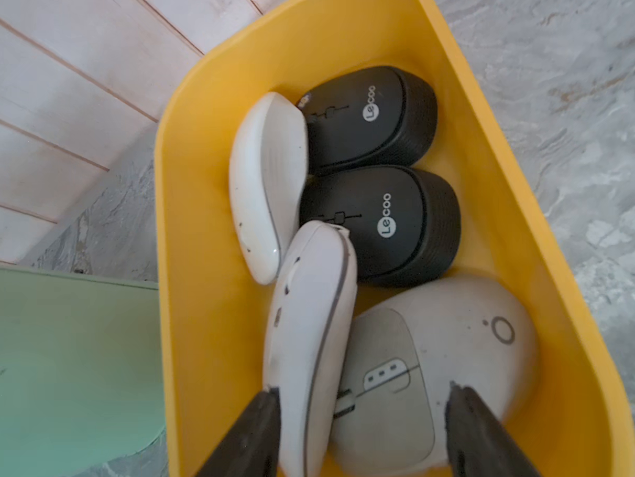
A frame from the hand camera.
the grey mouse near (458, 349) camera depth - 13.3 centimeters.
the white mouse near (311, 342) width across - 3.1 centimeters.
